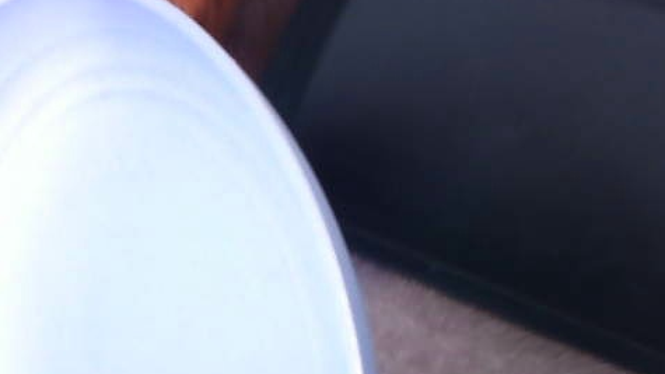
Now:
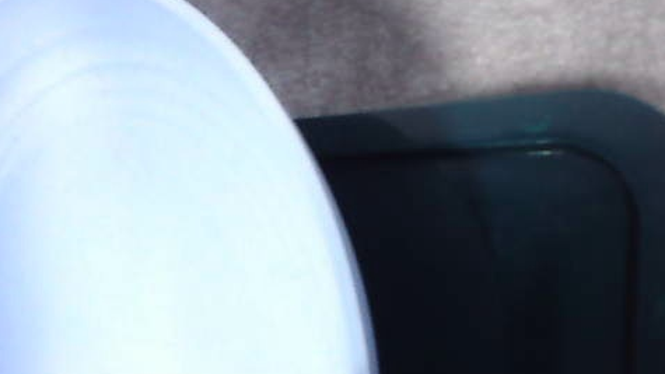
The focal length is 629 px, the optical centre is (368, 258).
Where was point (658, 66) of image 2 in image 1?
out of view
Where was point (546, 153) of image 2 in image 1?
out of view
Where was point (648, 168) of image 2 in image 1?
out of view
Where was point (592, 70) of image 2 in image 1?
out of view
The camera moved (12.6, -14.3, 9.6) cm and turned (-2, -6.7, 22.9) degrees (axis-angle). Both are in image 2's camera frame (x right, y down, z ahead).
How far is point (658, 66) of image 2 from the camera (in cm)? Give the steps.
Same point in image 1: out of view, so can't triangulate
Estimated depth ≈ 12.1 cm
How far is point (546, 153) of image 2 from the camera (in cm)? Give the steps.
Same point in image 1: out of view, so can't triangulate
Estimated depth ≈ 12.6 cm
